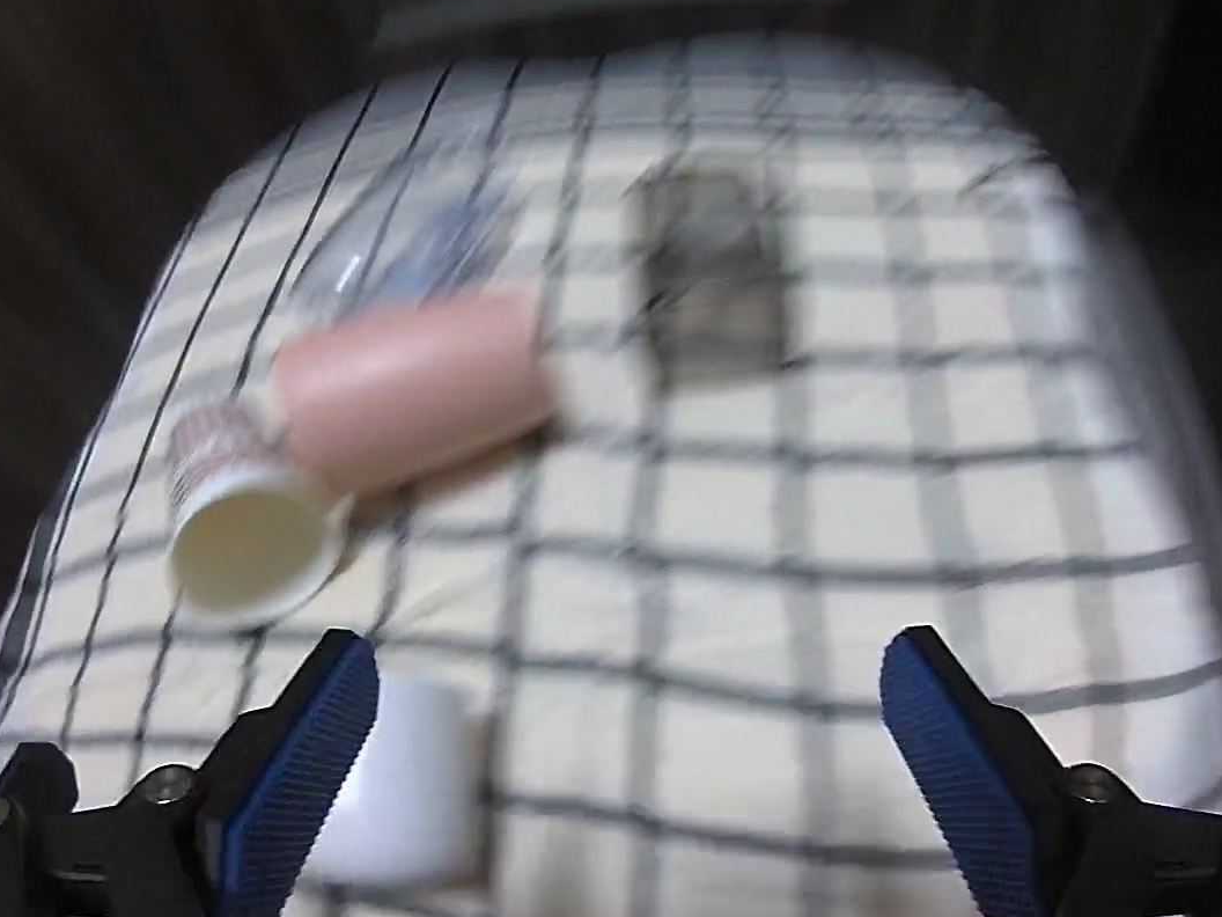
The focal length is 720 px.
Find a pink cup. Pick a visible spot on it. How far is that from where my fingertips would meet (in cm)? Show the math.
Where the fingertips would meet: pixel (634, 641), depth ≈ 12.9 cm
Pink cup: pixel (402, 393), depth ≈ 26.1 cm
Ahead = object depth − fingertip depth = 26.1 − 12.9 = 13.2 cm
Right of the fingertips ≈ -8.7 cm
Down from the fingertips ≈ -5.6 cm
Straight-line distance = √(ahead² + right² + down²) = √(13.2² + (-8.7)² + (-5.6)²) = 16.8 cm
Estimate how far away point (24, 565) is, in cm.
31.1
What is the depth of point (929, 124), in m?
0.383
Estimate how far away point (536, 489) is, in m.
0.292
